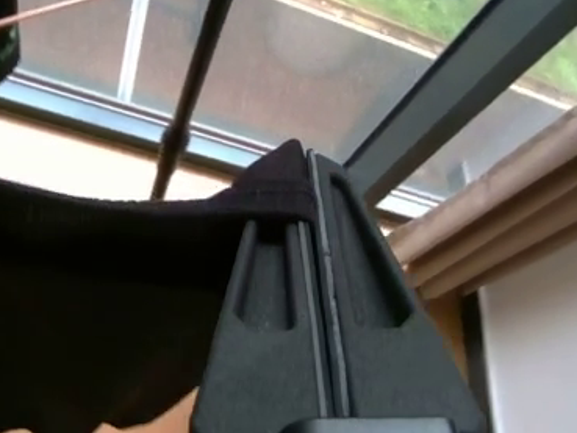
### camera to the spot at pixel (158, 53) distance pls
around 123.0 cm

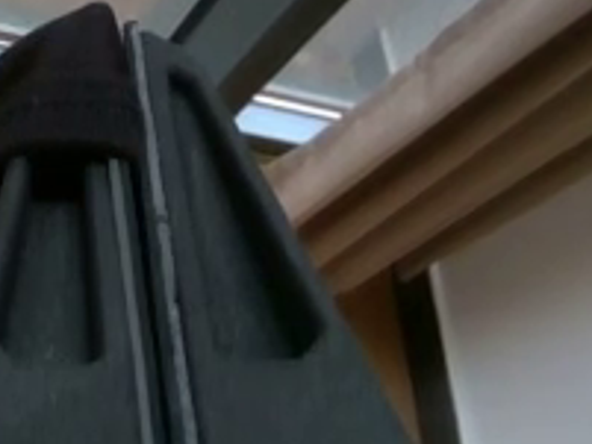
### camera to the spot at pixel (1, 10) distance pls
around 139.8 cm

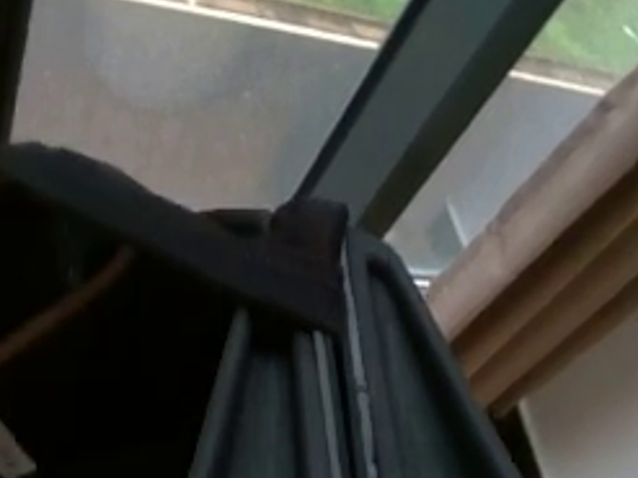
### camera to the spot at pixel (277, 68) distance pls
around 117.9 cm

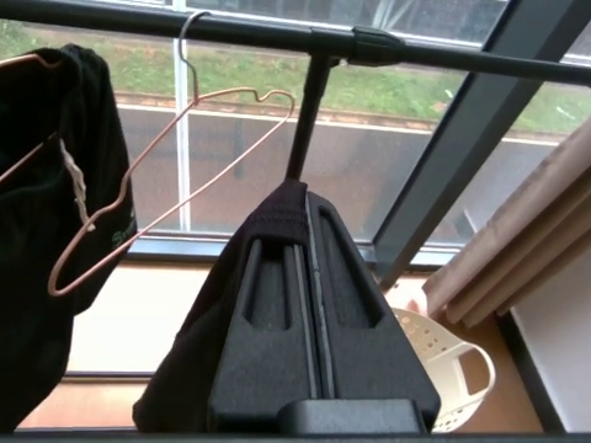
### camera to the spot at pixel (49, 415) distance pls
around 104.9 cm

